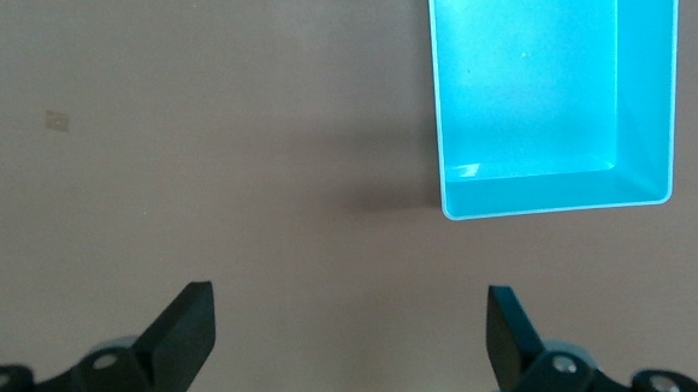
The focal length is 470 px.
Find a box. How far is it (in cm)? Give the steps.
Pixel: (648, 42)
Endpoints: (433, 56), (676, 40)
Size in the image = sqrt((676 - 433)**2 + (56 - 40)**2) = 244 px
True size ~ 25.2 cm
Distance from the camera = focal length * true size / size in the image = 470 * 25.2 / 244 = 48.5 cm
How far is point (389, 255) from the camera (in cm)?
59.5
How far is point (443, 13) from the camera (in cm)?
54.4
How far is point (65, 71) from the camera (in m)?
0.558
